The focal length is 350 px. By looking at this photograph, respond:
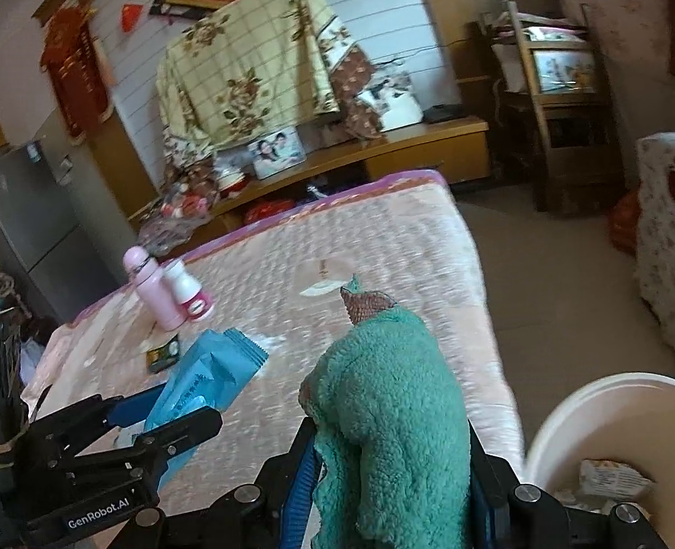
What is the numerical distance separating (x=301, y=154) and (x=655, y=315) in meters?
1.585

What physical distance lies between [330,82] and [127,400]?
147.4 centimetres

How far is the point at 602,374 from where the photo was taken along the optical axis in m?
0.622

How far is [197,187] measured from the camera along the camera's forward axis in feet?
5.330

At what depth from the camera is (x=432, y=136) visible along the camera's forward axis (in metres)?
1.342

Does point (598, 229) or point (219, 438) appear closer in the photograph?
point (219, 438)

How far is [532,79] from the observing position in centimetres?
99.7

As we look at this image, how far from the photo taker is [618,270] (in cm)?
84.9

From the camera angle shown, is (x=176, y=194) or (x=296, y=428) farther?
(x=176, y=194)

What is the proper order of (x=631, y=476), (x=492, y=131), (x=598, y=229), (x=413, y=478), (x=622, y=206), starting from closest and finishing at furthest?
(x=413, y=478)
(x=631, y=476)
(x=622, y=206)
(x=598, y=229)
(x=492, y=131)

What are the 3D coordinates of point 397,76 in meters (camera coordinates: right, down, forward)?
(0.255, -0.989, 1.491)

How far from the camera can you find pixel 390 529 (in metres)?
0.064

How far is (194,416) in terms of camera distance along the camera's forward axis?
0.556 ft

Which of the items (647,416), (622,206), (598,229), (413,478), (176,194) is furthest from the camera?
(176,194)

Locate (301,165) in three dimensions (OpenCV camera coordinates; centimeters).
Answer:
(-18.1, -52.7, 160.5)

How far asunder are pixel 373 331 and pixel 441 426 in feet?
0.118

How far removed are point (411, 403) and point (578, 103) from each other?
4.890ft

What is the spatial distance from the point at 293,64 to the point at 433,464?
5.596 ft

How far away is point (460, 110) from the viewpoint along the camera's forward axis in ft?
4.872

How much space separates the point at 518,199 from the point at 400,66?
2.808 feet

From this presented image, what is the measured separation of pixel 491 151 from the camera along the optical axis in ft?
5.001

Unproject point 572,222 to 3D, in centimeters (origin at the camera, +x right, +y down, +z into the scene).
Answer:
(91.4, -25.1, 114.6)

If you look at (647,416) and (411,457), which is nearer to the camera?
(411,457)
